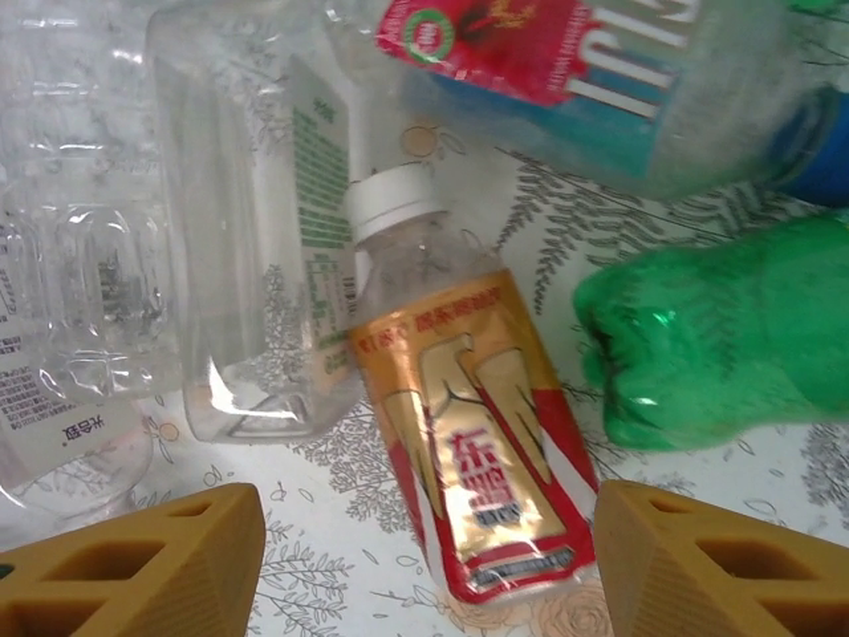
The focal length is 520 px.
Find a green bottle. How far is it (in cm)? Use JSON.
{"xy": [720, 341], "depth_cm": 13.9}
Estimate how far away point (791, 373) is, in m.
0.137
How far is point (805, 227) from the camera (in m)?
0.142
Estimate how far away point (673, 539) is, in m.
0.070
